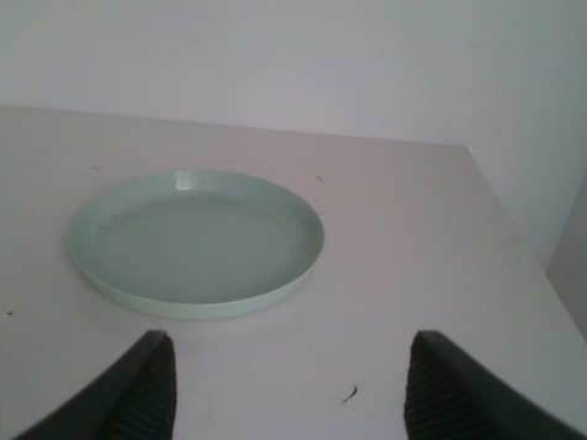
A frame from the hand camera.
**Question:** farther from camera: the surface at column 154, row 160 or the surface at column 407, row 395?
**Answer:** The surface at column 154, row 160

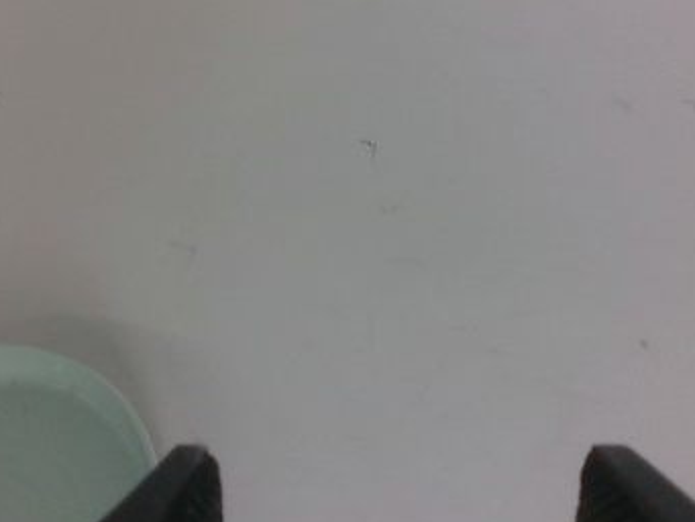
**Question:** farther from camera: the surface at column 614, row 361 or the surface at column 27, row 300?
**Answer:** The surface at column 27, row 300

